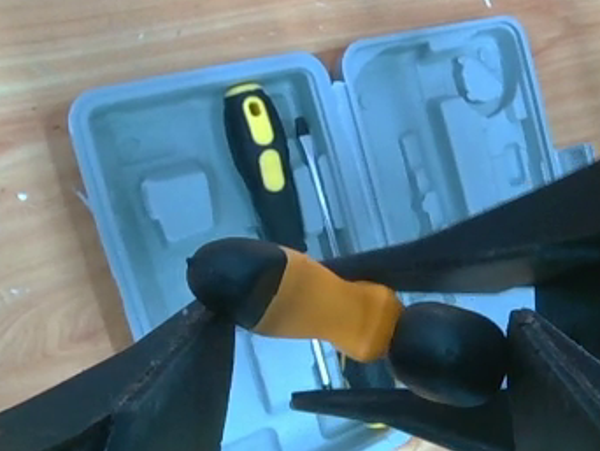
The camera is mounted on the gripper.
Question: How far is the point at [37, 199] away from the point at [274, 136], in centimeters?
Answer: Somewhere around 10.5 cm.

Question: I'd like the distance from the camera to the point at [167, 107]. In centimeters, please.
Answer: Maybe 32.0 cm.

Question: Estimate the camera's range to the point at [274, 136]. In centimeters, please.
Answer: 31.5 cm, roughly.

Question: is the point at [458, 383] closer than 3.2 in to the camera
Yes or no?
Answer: No

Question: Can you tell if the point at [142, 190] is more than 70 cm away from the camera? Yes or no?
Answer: No

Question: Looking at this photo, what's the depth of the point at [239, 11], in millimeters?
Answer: That's 341 mm.

